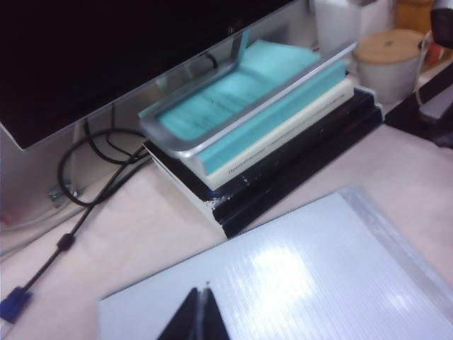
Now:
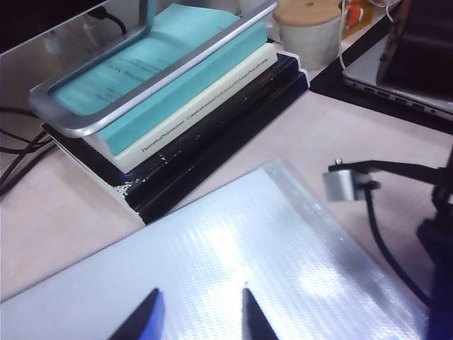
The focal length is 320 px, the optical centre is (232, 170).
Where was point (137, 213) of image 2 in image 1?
[221, 225]
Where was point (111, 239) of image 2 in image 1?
[196, 246]
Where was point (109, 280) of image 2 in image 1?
[195, 281]
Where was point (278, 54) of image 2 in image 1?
[355, 90]
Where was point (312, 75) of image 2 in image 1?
[387, 109]
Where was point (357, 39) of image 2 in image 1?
[437, 73]
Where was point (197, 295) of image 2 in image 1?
[271, 304]
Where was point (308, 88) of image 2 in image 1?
[383, 121]
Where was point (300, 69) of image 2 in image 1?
[375, 104]
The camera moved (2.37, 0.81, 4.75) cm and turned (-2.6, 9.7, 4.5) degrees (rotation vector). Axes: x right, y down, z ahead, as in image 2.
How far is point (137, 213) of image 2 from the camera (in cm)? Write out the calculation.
In image 1: (221, 225)
Lens distortion: small
Without the rotation = (221, 225) rotated by (2.6, -9.7, -4.5) degrees = (170, 214)
Parallax in x = 170 - 137 = 33 px
Pixels from centre = 170 - 232 = -62 px
Depth = (focal length * move right - pixels from centre * move ahead) / parallax = (320 * 2.37 - (-62) * 4.75) / 33 = (758.4 - (-294.5)) / 33 = 1052.9 / 33 = 31.9 cm
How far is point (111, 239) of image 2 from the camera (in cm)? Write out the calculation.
In image 1: (196, 246)
Lens distortion: small
Without the rotation = (196, 246) rotated by (2.6, -9.7, -4.5) degrees = (146, 238)
Parallax in x = 146 - 111 = 35 px
Pixels from centre = 146 - 232 = -86 px
Depth = (focal length * move right - pixels from centre * move ahead) / parallax = (320 * 2.37 - (-86) * 4.75) / 35 = (758.4 - (-408.5)) / 35 = 1166.9 / 35 = 33.3 cm
